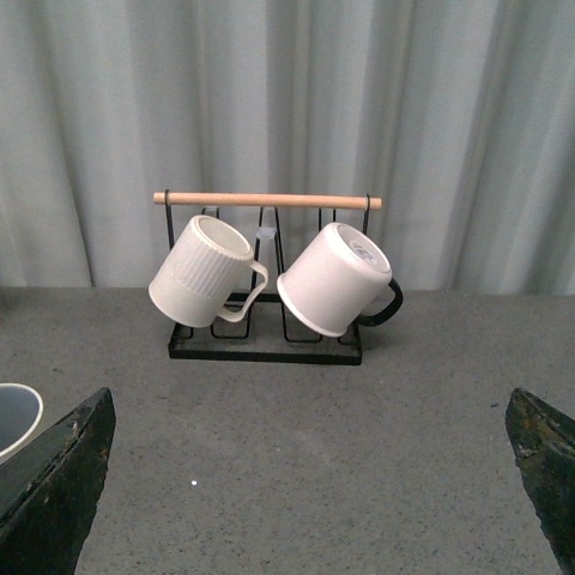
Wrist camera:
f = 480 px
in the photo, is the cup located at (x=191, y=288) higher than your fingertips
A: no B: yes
B
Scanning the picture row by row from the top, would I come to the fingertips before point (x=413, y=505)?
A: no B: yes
B
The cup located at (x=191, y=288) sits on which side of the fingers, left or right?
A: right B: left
B
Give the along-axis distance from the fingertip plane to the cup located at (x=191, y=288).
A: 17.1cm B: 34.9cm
B
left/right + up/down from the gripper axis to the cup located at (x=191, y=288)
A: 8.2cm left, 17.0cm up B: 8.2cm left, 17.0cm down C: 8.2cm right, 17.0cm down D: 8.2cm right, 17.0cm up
B
